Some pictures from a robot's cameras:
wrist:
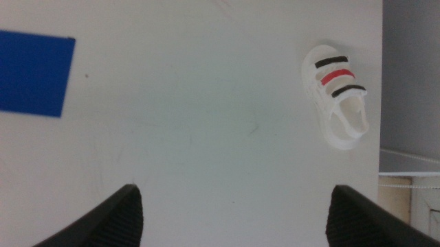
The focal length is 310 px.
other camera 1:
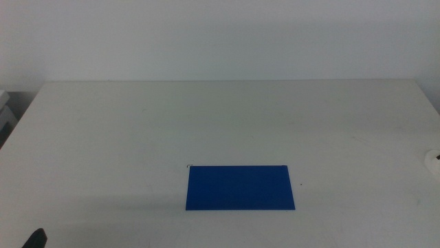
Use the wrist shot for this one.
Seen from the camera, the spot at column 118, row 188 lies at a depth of 36.7 centimeters.
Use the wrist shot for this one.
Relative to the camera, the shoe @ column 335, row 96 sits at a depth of 35.0 centimeters.
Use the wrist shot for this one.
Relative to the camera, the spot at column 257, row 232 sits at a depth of 36.9 centimeters.
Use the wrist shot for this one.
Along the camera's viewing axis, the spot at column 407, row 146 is 54.5 centimeters out.
